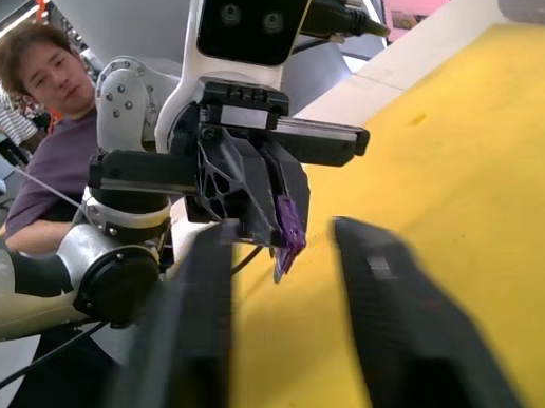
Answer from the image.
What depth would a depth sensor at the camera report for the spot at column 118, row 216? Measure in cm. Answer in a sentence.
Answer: It's about 29.6 cm away.
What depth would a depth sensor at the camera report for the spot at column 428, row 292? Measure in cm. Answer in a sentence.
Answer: It's about 7.1 cm away.
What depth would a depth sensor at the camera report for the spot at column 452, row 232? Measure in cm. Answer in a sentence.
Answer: It's about 32.7 cm away.
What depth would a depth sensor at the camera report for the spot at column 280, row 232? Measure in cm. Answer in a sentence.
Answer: It's about 10.7 cm away.
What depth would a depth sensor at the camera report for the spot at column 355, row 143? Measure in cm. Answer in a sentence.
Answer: It's about 18.5 cm away.
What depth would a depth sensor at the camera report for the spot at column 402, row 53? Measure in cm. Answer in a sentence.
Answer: It's about 67.3 cm away.
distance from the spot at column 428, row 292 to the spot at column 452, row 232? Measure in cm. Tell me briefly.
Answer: Just about 27.9 cm.
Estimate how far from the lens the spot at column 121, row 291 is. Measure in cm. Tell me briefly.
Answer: Depth: 30.8 cm.
